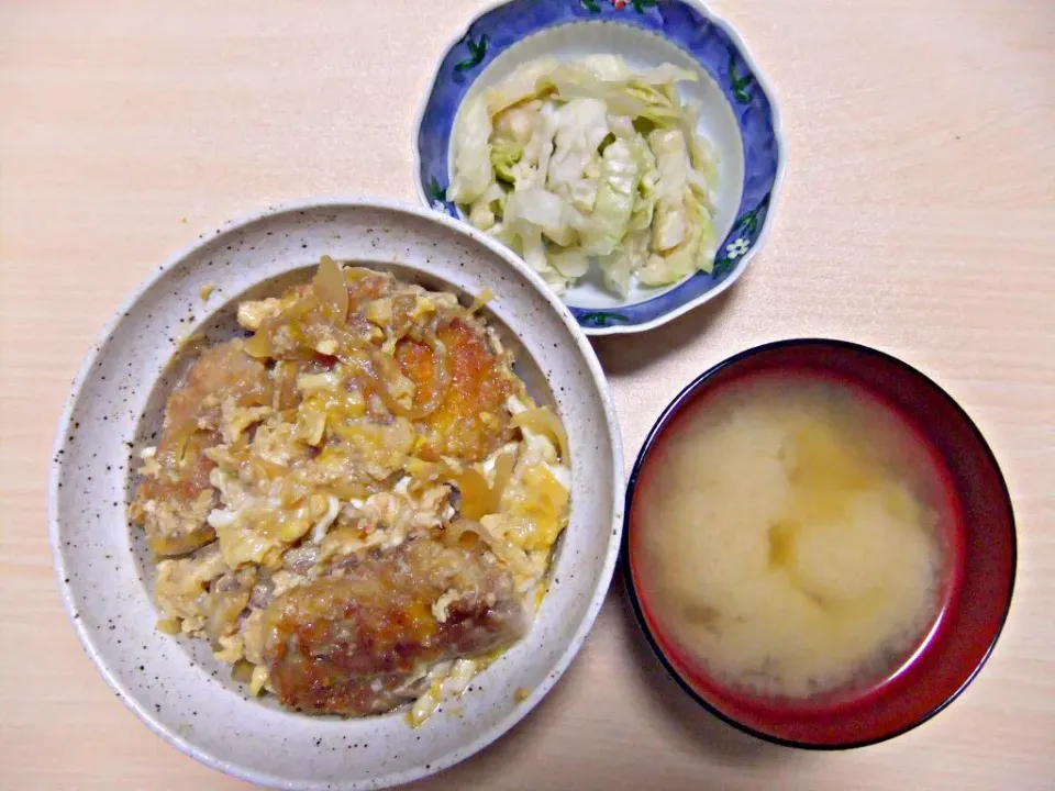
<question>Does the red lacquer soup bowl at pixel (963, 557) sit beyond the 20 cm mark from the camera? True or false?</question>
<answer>true</answer>
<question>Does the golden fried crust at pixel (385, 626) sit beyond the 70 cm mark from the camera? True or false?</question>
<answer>false</answer>
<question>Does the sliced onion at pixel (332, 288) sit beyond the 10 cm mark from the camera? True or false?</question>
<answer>true</answer>
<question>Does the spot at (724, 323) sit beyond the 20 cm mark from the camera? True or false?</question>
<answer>true</answer>
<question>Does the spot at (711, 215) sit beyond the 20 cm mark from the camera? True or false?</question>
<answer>true</answer>
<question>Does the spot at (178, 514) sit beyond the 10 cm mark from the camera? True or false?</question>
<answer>true</answer>
